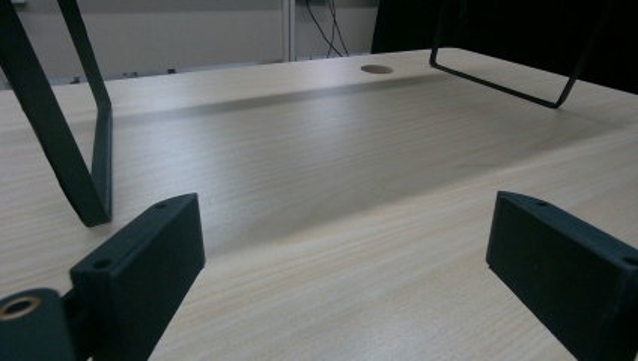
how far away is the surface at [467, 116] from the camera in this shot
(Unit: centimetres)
41 cm
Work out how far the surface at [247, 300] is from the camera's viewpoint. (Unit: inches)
7 in
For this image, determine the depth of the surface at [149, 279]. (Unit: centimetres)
7 cm
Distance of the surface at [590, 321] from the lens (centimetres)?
7 cm
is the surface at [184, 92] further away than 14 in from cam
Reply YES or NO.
YES
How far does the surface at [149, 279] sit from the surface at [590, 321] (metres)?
0.09 m
